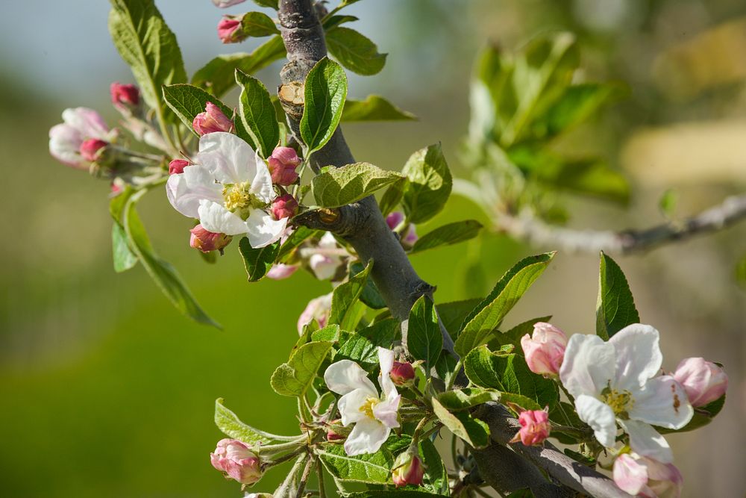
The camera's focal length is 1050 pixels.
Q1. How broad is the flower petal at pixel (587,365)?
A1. 0.014m

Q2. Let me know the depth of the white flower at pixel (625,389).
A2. 0.289m

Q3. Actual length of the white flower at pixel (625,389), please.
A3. 0.043m

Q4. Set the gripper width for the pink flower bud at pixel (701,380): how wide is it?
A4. 0.015m

